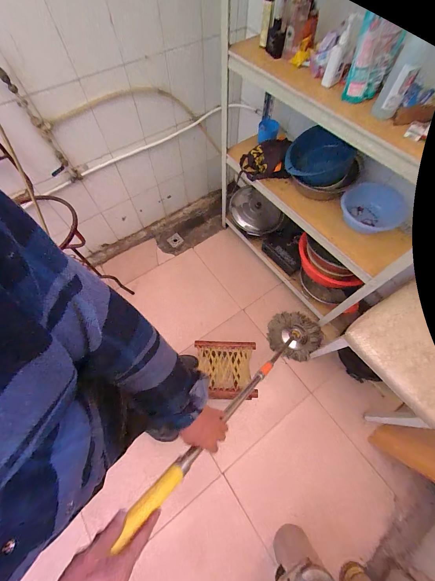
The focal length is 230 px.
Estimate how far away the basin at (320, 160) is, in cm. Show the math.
Endpoints: (292, 142), (345, 176)
Actual span ≈ 25.4 cm
Span in the image = √((345 - 292)² + (176 - 142)²) = 63 px
Depth = focal length × actual span / span in the image = 230 × 25.4 / 63 = 92.7 cm
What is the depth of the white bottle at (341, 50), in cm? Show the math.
Endpoints: (354, 12), (331, 87)
Actual span ≈ 23.0 cm
Span in the image = √((354 - 331)² + (87 - 12)²) = 78 px
Depth = focal length × actual span / span in the image = 230 × 23.0 / 78 = 67.8 cm
